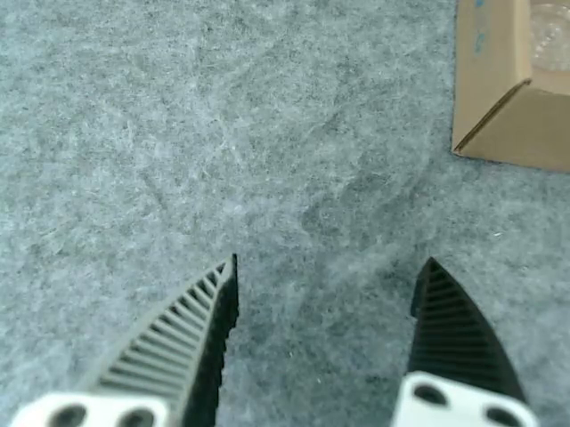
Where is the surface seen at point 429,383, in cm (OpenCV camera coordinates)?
(2.8, 3.2, 7.8)

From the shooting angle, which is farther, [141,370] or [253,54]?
[253,54]

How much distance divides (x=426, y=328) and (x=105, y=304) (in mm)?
118

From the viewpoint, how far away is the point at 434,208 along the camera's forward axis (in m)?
0.164

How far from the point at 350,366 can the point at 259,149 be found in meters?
0.094

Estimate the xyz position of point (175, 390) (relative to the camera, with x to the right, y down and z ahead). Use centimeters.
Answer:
(-2.2, 3.5, 8.1)

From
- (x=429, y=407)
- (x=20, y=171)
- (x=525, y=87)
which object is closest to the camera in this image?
(x=429, y=407)

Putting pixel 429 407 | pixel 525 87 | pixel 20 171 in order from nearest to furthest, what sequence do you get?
pixel 429 407
pixel 525 87
pixel 20 171

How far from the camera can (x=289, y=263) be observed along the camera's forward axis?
0.158 m

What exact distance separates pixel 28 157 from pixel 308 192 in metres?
0.122

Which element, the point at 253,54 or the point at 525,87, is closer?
the point at 525,87

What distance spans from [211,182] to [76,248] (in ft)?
0.197

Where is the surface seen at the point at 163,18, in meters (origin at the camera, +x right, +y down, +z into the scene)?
(-0.059, -0.097, 0.197)

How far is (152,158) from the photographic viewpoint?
0.173m

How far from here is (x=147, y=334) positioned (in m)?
0.095

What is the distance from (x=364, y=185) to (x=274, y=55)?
0.076m

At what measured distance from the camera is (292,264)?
6.22 inches

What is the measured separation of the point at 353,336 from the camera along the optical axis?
0.490 ft

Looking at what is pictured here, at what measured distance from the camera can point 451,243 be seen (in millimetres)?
159

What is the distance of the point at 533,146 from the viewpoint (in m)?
0.155

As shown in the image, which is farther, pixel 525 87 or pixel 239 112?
pixel 239 112

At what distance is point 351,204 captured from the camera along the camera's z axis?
0.541 feet

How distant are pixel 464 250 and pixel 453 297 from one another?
0.051 meters
